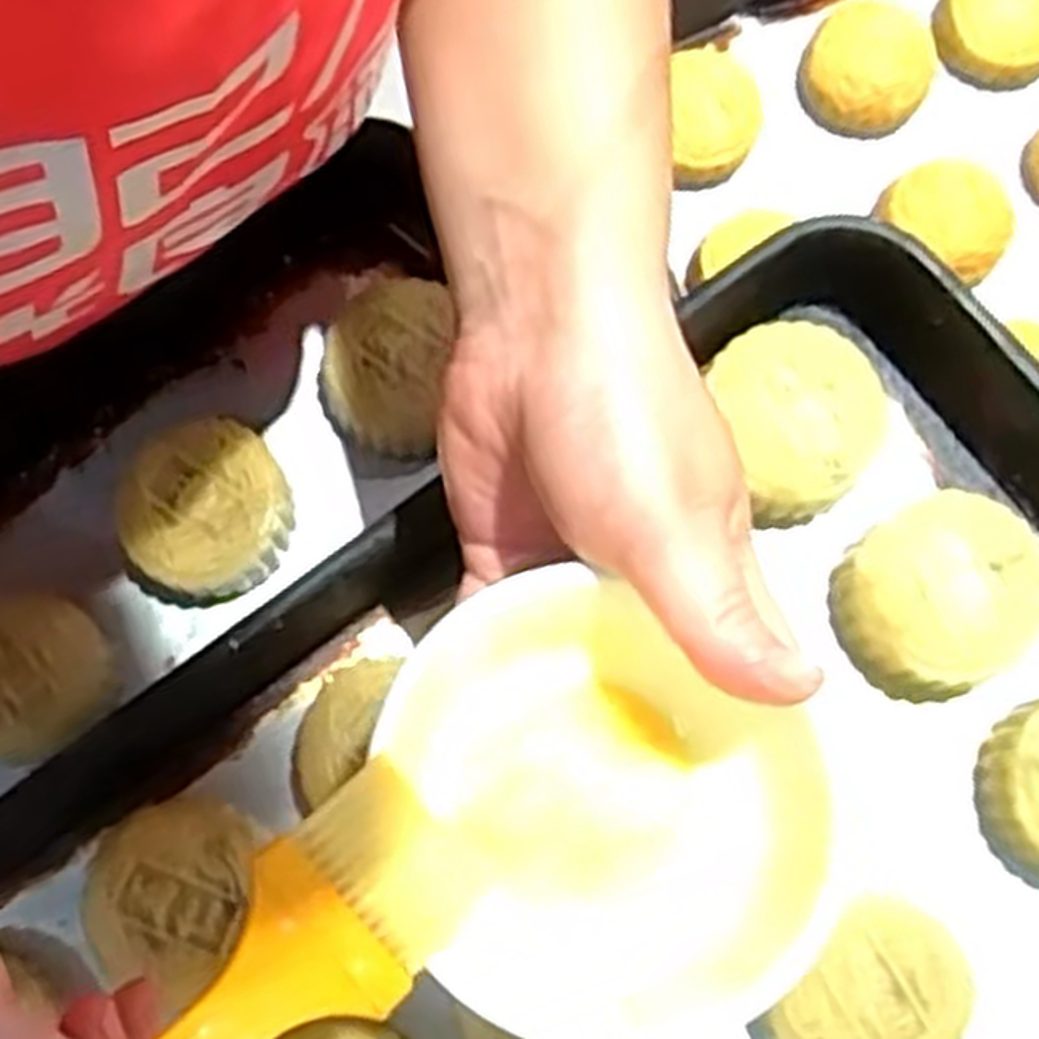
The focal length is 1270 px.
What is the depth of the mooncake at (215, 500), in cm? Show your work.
Edges: (204, 418), (203, 607)
True size ~ 7.0 cm
Apparent size = sqrt((204 - 203)**2 + (607 - 418)**2) = 189 px
Depth = focal length * true size / apparent size = 1270 * 7.0 / 189 = 47.0 cm
